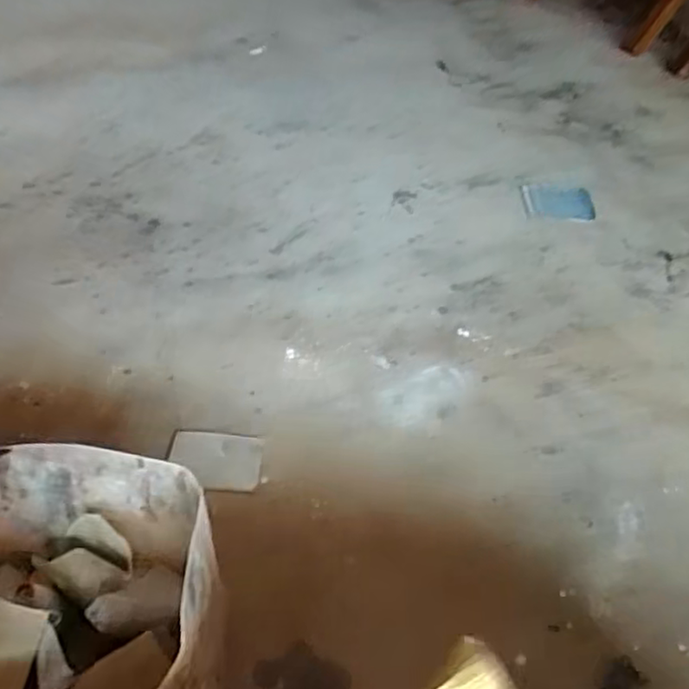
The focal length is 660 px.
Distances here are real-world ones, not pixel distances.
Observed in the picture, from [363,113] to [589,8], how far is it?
36.94 inches

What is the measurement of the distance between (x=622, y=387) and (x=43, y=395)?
27.99 inches

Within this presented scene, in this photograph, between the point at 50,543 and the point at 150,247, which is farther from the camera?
the point at 150,247

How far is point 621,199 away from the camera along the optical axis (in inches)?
45.98

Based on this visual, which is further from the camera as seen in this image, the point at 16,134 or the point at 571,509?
the point at 16,134

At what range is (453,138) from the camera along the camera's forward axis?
134.4 cm

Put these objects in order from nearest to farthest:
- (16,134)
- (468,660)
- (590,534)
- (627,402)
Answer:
(468,660), (590,534), (627,402), (16,134)

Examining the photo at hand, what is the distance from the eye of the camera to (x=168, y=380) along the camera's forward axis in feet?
2.696

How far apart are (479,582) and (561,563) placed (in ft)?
0.290

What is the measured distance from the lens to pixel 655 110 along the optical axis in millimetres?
1474

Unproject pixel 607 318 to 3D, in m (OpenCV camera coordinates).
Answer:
(0.373, -0.038, 0.942)

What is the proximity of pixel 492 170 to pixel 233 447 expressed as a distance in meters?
0.792

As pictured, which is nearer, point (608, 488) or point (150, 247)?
point (608, 488)

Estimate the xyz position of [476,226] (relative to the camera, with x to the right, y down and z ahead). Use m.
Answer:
(0.217, -0.194, 1.090)

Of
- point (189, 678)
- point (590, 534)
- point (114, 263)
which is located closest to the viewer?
point (189, 678)

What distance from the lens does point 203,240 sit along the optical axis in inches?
39.87

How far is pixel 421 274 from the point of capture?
100.1 cm

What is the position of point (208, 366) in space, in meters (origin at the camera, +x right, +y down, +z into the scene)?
(-0.174, 0.028, 0.844)

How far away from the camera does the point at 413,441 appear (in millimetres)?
765

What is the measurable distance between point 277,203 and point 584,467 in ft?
2.231

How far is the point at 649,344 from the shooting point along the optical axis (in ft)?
2.942

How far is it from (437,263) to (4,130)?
88.7 cm

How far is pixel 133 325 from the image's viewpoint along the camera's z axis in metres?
0.894
